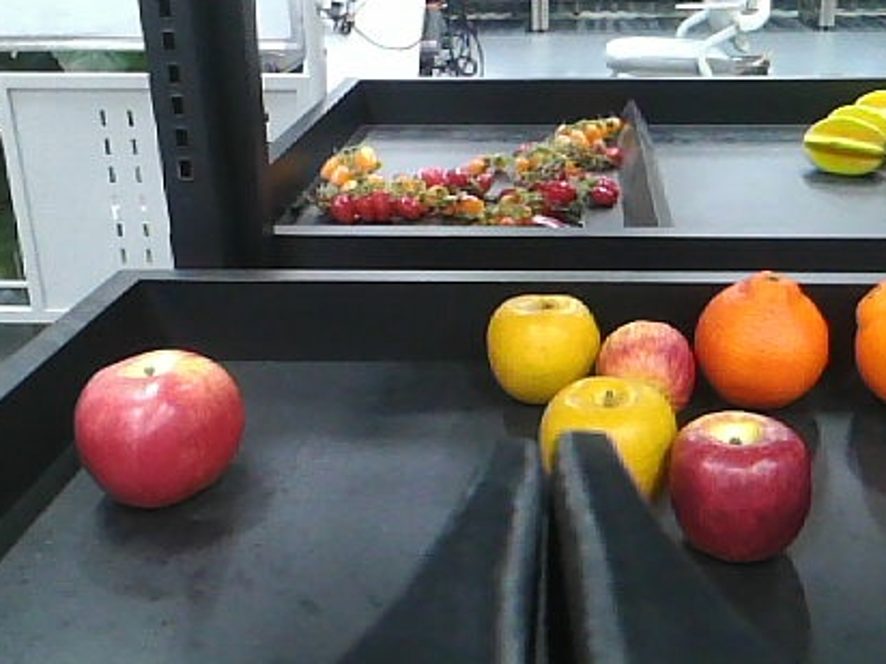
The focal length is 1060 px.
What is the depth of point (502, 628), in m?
0.078
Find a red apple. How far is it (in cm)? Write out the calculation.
Position in the image: (736, 467)
Edges: (740, 411), (740, 561)
Size in pixels = 561 − 411 = 150 px
Real size ≈ 8.3 cm
Depth = focal length × real size / size in pixels = 1060 × 8.3 / 150 = 58.7 cm
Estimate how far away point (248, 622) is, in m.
0.545
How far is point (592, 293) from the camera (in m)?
0.817
